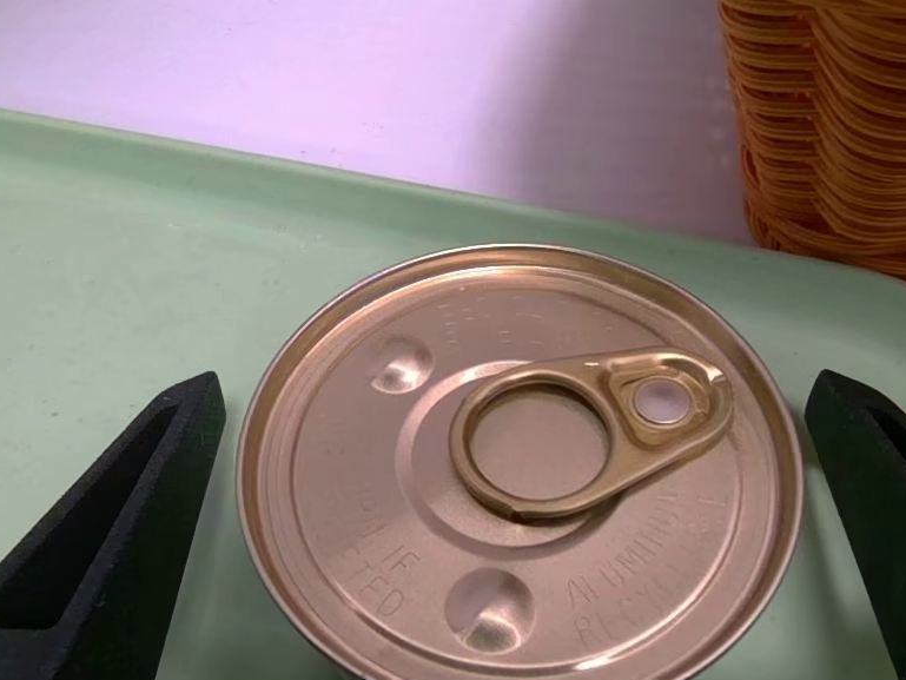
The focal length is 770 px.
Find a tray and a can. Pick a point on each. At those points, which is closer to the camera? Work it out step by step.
Tray: pixel (19, 266), depth ≈ 17.3 cm
Can: pixel (521, 455), depth ≈ 10.0 cm
Compare the depths: 10.0 < 17.3
Answer: can
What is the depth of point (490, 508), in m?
0.10
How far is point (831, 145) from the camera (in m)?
0.11
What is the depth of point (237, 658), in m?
0.12
